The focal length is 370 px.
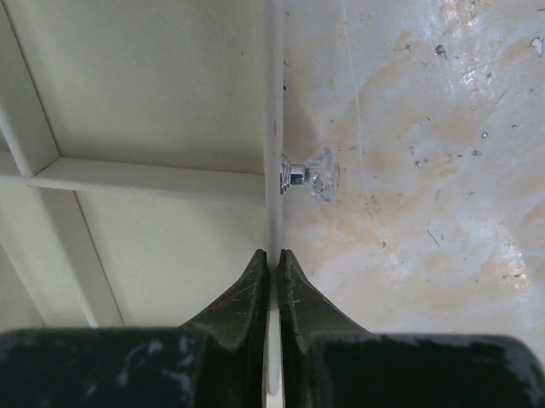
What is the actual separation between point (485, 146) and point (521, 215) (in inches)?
1.60

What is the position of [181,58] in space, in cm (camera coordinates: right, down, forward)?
(-2.9, -4.6, 11.8)

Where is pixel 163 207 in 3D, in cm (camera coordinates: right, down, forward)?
(-4.4, 0.2, 15.0)

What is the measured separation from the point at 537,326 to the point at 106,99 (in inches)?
9.24

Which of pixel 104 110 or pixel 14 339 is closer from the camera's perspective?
pixel 14 339

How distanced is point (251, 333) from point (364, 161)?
0.300 feet

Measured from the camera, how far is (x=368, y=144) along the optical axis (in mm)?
137

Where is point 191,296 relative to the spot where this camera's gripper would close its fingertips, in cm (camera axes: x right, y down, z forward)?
(-4.1, 2.3, 3.1)

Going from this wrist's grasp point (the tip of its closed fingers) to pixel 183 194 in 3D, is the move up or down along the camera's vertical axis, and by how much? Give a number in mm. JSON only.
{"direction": "up", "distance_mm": 25}

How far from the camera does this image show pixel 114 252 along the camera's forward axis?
6.60 inches

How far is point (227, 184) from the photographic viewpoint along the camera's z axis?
0.426ft

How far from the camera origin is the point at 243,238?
15.5 cm

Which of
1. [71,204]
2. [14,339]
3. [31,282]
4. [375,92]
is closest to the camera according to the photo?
[14,339]

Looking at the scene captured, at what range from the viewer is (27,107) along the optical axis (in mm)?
129

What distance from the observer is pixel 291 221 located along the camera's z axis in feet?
0.531

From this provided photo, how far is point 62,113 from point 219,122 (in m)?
0.058

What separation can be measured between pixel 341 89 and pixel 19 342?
0.381 ft

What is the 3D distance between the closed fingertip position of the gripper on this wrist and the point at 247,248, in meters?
0.015

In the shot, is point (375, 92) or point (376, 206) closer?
point (375, 92)

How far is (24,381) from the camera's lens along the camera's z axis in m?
0.031

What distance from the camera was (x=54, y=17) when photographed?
0.383 feet

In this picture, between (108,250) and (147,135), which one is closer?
(147,135)

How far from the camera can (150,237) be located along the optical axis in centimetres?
16.0

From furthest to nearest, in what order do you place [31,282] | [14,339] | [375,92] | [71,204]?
[31,282] → [71,204] → [375,92] → [14,339]

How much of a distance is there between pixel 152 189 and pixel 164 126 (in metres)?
0.023

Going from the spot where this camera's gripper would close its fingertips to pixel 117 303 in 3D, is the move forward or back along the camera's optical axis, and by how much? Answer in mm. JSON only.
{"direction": "forward", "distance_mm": 39}

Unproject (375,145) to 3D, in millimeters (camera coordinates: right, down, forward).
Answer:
(39, -22, 137)
